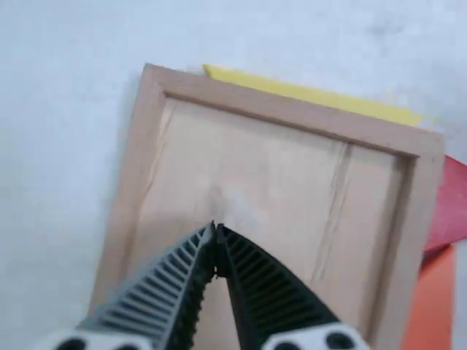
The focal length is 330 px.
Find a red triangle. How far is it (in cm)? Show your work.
Pixel: (449, 204)
Opposite edges: (445, 245), (463, 163)
Apparent span = √((463 - 445)² + (245 - 163)²) = 84 px
True span ≈ 3.8 cm
Depth = focal length × true span / apparent span = 330 × 3.8 / 84 = 14.9 cm
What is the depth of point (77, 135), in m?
0.16
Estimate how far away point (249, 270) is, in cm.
10.2
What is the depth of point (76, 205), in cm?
15.6
